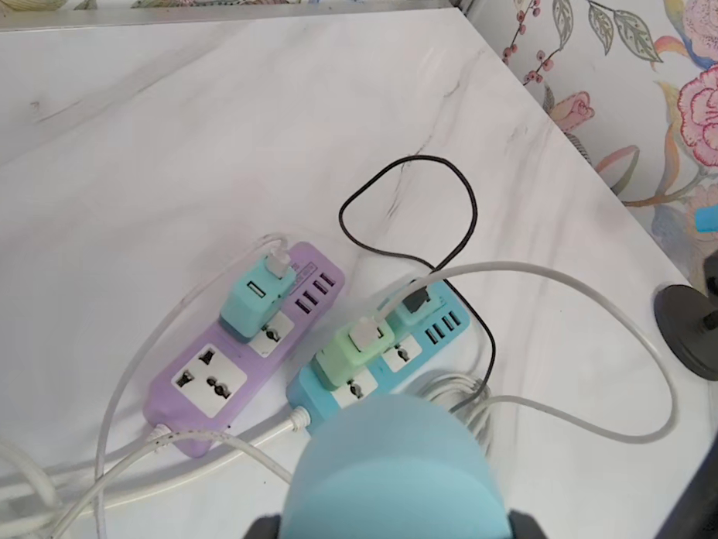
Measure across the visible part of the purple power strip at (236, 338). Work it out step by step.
Real size ≈ 5.0 cm
Opposite edges: (215, 320), (275, 372)
Size in the image = sqrt((275 - 215)^2 + (372 - 320)^2) = 79 px
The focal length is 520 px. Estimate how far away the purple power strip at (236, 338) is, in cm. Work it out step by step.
Depth = focal length * real size / size in the image = 520 * 5.0 / 79 = 32.9 cm
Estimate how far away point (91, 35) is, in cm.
46.8
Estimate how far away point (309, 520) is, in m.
0.07
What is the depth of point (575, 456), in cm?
45.3
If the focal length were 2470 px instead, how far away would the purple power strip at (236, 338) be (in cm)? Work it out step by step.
Depth = focal length * real size / size in the image = 2470 * 5.0 / 79 = 156.3 cm
